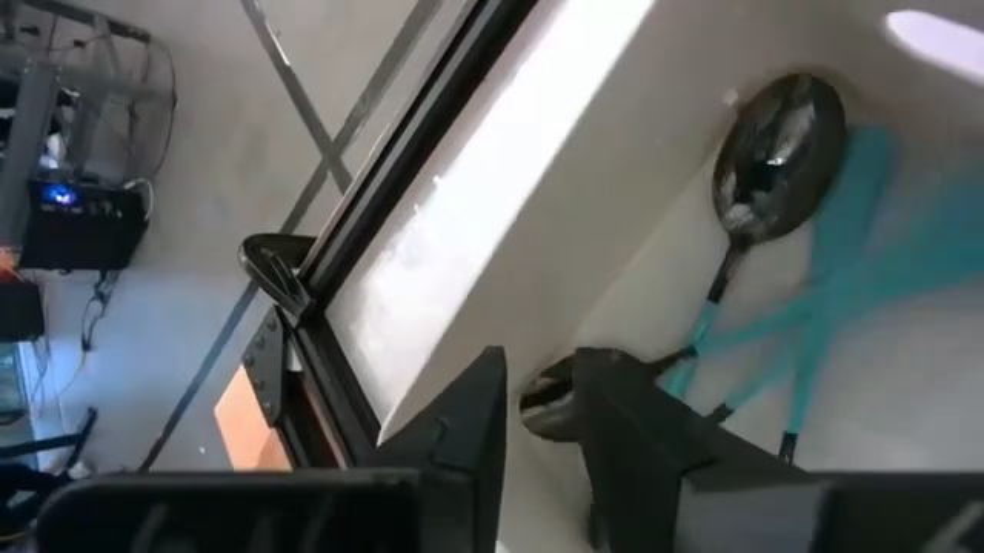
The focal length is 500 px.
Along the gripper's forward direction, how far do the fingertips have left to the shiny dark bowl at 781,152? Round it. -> It's 7 centimeters.
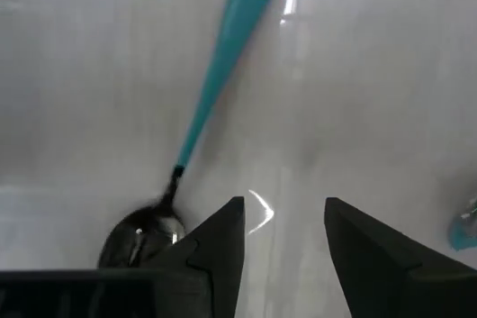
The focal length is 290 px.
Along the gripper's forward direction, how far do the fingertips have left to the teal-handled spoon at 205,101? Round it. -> It's 2 centimeters.
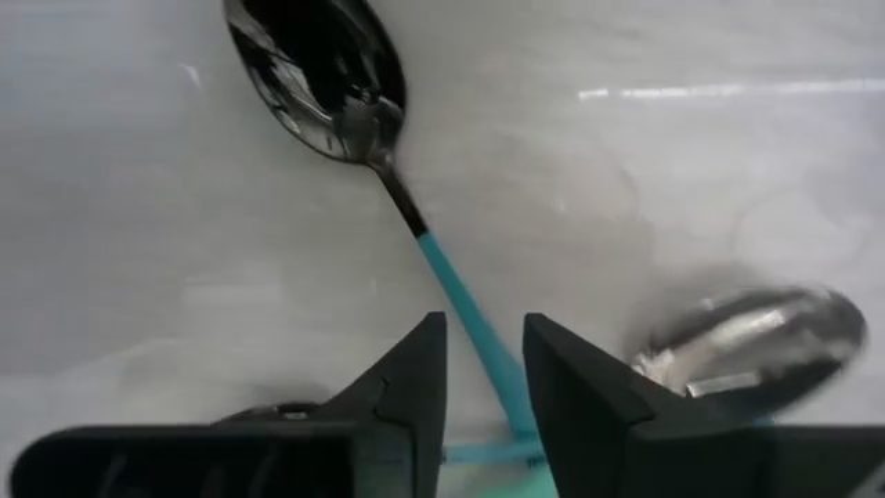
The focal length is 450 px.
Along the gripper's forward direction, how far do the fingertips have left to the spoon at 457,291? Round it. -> It's 3 centimeters.
